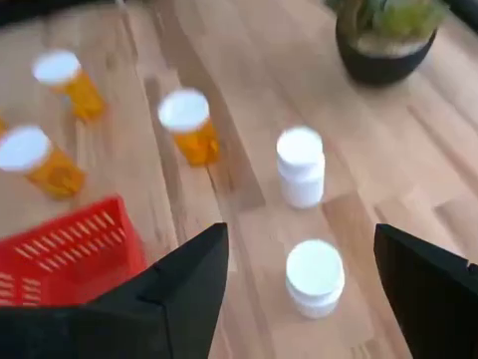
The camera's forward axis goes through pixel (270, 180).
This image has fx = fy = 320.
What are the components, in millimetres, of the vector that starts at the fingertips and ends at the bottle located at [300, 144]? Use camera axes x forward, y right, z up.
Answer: 140, 8, 46
